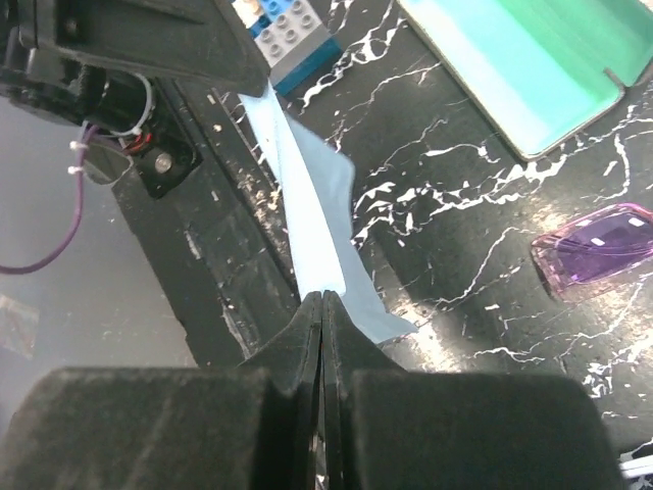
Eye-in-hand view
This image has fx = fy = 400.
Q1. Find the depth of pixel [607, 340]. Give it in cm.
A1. 24.5 cm

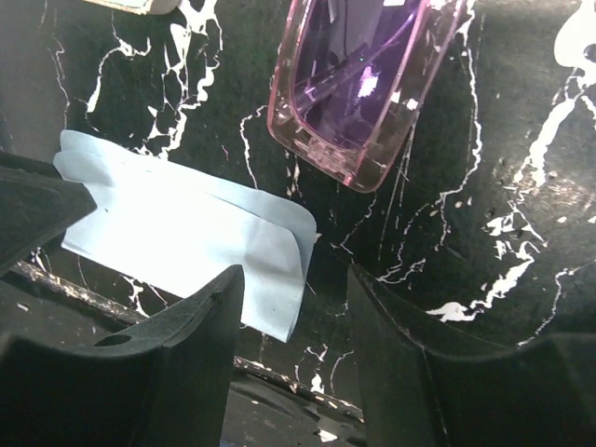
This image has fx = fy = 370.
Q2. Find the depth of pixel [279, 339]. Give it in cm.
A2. 18.7 cm

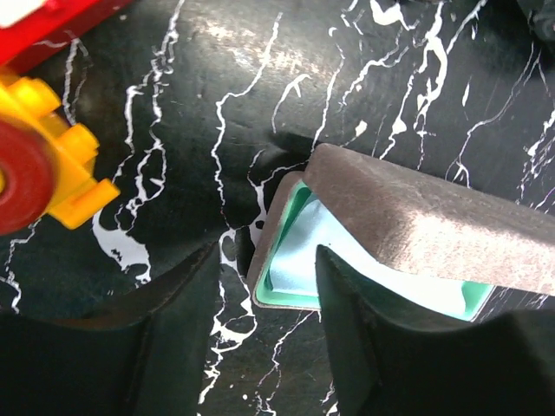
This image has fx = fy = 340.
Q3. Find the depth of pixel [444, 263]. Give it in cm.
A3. 9.0 cm

